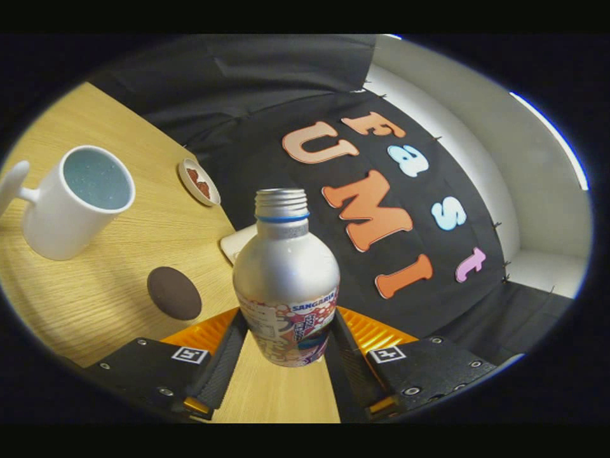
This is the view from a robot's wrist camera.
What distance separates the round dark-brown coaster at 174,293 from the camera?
8.8 in.
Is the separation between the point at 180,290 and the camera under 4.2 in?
No.
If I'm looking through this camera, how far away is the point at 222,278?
15.7 in.
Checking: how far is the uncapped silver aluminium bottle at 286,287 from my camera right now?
3.9 in.
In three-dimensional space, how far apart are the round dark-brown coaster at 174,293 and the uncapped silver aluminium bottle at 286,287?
8.5 in.
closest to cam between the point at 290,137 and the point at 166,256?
The point at 166,256.
